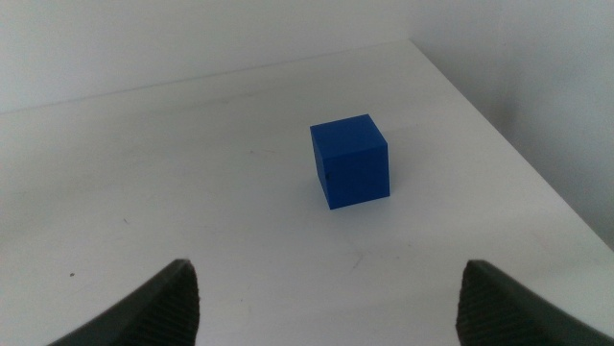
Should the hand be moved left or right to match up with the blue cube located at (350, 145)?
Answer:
Right.
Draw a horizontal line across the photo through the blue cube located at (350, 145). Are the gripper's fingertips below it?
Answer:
Yes.
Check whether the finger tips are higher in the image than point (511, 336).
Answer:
Yes.
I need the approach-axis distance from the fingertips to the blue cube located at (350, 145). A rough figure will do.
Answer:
Around 21 centimetres.
